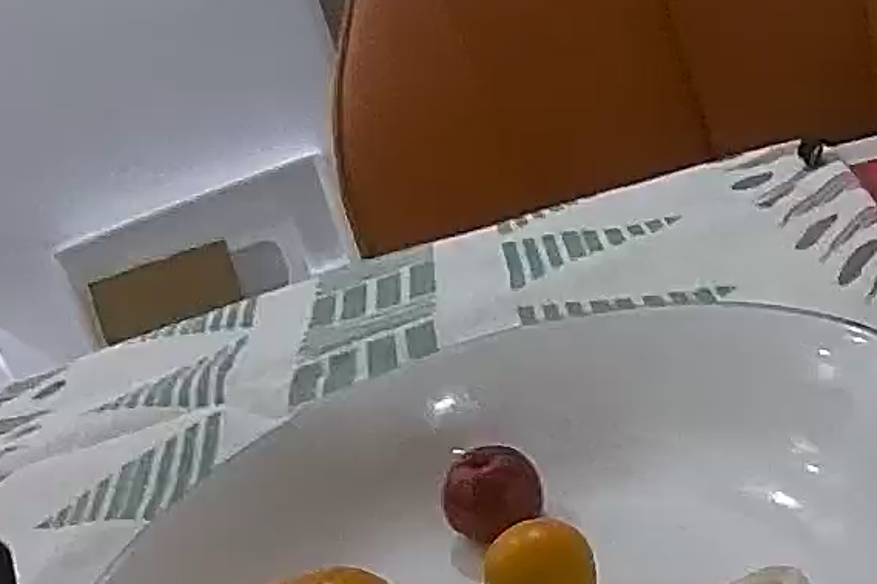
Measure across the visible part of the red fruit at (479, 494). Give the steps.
Real size ≈ 2.6 cm
Endpoints: (445, 515), (532, 463)
Size in the image = √((532 − 445)² + (515 − 463)²) = 101 px
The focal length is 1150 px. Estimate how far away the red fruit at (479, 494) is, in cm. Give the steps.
Depth = focal length × real size ÷ size in the image = 1150 × 2.6 ÷ 101 = 29.6 cm
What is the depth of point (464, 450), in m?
0.30
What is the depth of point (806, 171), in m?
0.45
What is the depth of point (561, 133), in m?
0.73
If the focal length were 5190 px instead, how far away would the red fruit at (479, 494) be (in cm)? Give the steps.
Depth = focal length × real size ÷ size in the image = 5190 × 2.6 ÷ 101 = 133.6 cm
